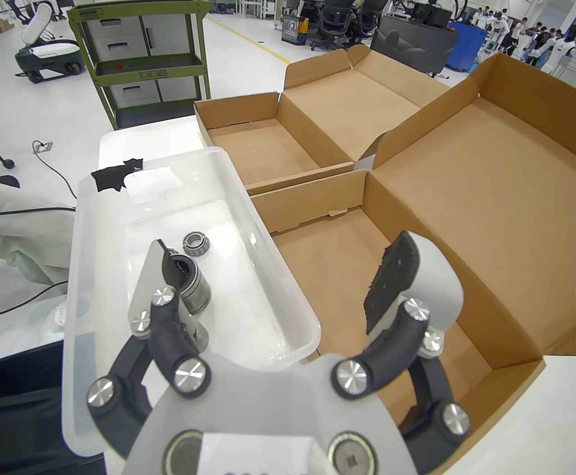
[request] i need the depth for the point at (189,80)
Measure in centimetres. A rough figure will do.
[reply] 160 cm
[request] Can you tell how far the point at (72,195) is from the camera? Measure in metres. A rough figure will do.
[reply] 1.20 m
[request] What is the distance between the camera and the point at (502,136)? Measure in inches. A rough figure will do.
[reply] 11 in
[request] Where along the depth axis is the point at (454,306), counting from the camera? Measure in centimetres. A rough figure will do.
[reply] 7 cm
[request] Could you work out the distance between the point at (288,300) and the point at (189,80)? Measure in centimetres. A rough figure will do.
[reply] 196 cm
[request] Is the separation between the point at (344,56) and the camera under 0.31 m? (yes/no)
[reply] no
